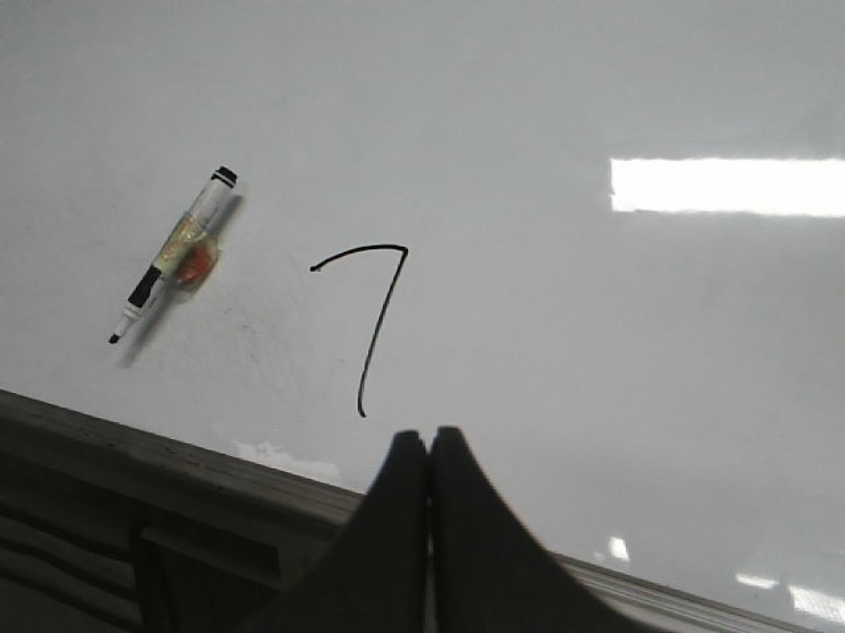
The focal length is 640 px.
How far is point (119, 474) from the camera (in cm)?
46.2
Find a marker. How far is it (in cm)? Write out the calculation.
Position in the image: (189, 231)
Endpoints: (116, 342), (230, 171)
Apparent size = √((230 − 116)² + (342 − 171)²) = 206 px
True size ≈ 13.5 cm
Depth = focal length × true size ÷ apparent size = 640 × 13.5 ÷ 206 = 41.9 cm
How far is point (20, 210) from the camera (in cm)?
52.1
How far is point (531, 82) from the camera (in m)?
0.394
